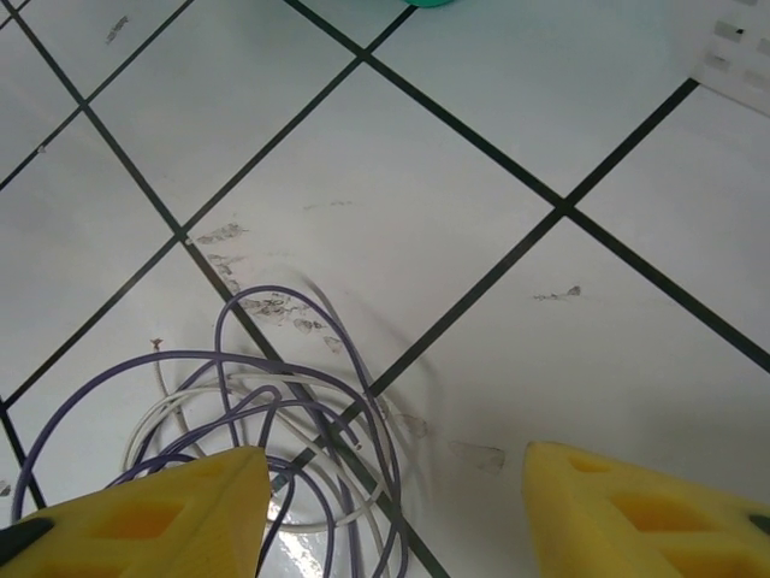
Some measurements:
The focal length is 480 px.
**Can you confirm the white basket near <723, 35> lies to the right of the end effector?**
yes

**How much reach is still needed along the approach axis to get level with the white basket near <723, 35> (inches)? Tell me briefly.**
2.5 inches forward.

